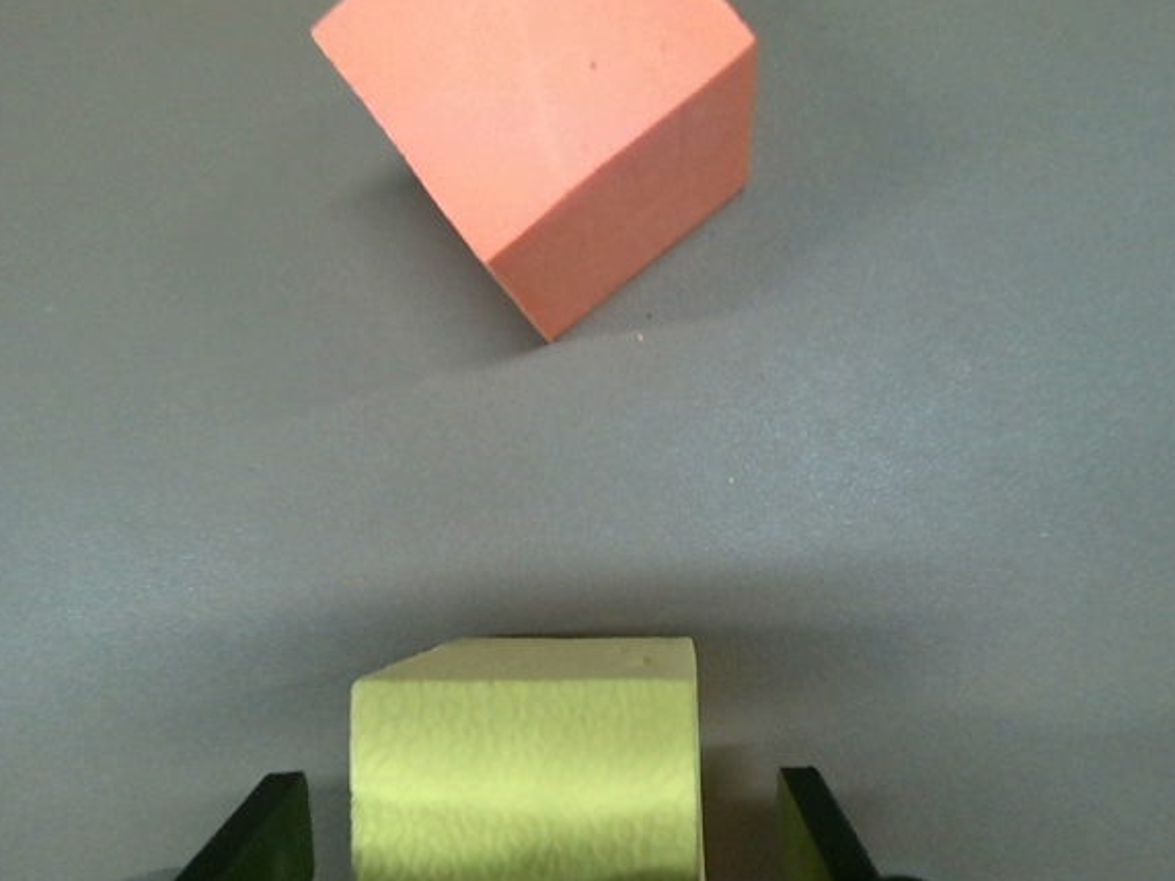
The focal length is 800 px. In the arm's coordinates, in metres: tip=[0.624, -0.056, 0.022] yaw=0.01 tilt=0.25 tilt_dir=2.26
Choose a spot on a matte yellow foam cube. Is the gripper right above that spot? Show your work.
Matte yellow foam cube: at (526, 828)
Where the gripper would land: (546, 781)
Gap right in the image ≈ 0.004 m
Gap up in the image ≈ 0.002 m
Image right, in the arm's axes = (cos(yaw), sin(yaw)) = (cos(0.01), sin(0.01)) = (1.000, 0.010)
Image up, in the arm's axes = (-sin(yaw), cos(yaw)) = (-0.010, 1.000)
Move = gap right * image right + gap up * image up = 0.004 * (1.000, 0.010) + 0.002 * (-0.010, 1.000) = (0.004, 0.002) m
Goal = tip + move = (0.624, -0.056) + (0.004, 0.002) = (0.628, -0.054) m
Distance to move = sqrt(0.004^2 + 0.002^2) = 0.004 m
Lined up (within 0.02 m)? 0.004 < 0.02, so yes
